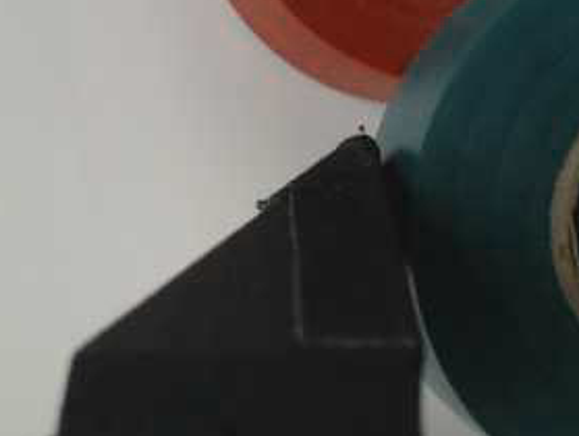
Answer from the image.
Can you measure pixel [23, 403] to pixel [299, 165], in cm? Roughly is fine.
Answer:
6
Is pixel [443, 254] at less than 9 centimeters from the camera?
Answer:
No.
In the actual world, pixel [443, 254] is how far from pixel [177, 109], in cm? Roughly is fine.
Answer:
8
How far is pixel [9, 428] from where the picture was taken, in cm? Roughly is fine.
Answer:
21
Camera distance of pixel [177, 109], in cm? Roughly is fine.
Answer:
22
